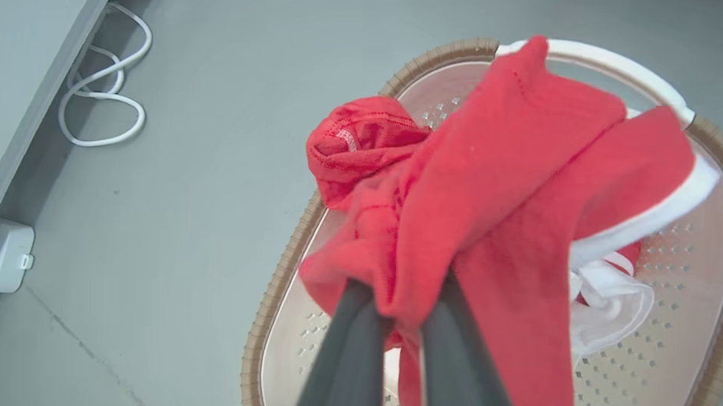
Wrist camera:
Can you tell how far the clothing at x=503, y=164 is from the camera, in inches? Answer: 3.3in
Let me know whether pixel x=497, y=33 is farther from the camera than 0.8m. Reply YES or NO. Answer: NO
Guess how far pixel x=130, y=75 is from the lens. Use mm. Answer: 556mm
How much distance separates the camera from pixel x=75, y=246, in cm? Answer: 53.5cm
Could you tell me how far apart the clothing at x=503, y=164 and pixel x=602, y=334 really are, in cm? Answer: 22.4cm
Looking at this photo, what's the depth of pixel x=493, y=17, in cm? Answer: 38.6cm
